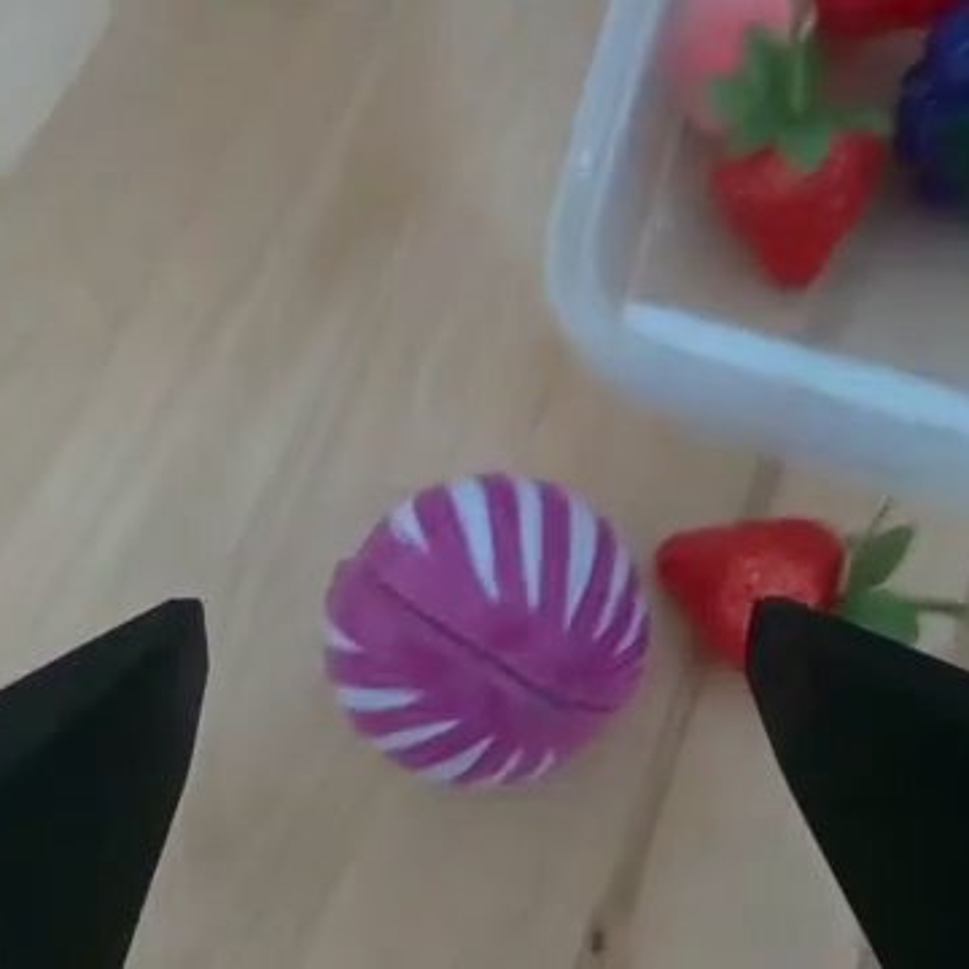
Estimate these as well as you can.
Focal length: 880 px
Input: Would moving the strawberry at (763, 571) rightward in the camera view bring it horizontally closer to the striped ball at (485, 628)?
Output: No.
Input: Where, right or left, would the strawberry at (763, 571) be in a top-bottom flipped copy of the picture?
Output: Right.
